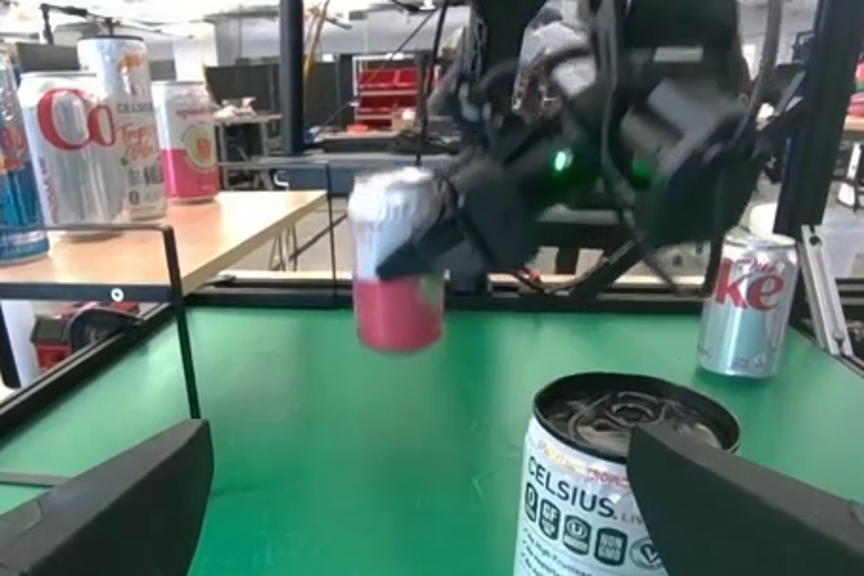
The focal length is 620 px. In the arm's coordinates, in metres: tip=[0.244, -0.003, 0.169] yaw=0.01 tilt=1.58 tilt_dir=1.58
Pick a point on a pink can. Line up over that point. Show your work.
Pink can: at (396, 315)
Spot straight below the gripper: below the picture
Error right in the picture ≈ 0.007 m
Error up in the picture ≈ 0.287 m
Picture right, in the arm's axes = (cos(yaw), sin(yaw)) = (cos(0.01), sin(0.01)) = (1.000, 0.010)
Picture up, in the arm's axes = (-sin(yaw), cos(yaw)) = (-0.010, 1.000)
Move = error right × picture right + error up × picture up = 0.007 × (1.000, 0.010) + 0.287 × (-0.010, 1.000) = (0.004, 0.287) m
Goal = tip + move = (0.244, -0.003) + (0.004, 0.287) = (0.248, 0.284) m
Distance to move = √(0.004² + 0.287²) = 0.287 m
Lined up to begin with (within 0.02 m)? 0.287 ≥ 0.02, so no
